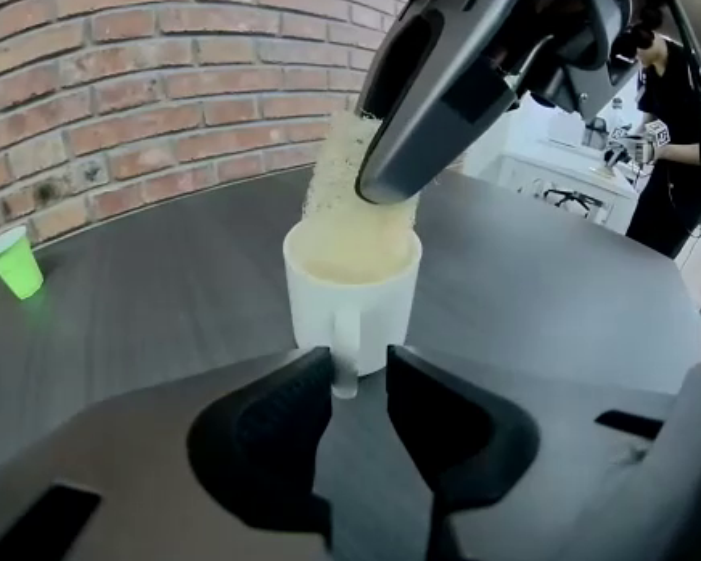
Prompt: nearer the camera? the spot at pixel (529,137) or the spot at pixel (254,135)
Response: spot at pixel (254,135)

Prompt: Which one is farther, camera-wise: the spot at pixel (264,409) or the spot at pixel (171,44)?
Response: spot at pixel (171,44)

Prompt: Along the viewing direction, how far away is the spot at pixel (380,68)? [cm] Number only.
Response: 10.1

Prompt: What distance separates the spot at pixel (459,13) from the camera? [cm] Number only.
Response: 5.0

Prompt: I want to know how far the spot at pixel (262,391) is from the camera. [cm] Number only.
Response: 6.7

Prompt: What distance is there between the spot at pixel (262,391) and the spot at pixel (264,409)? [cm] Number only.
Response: 0.5

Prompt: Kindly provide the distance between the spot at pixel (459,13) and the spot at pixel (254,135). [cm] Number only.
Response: 51.6

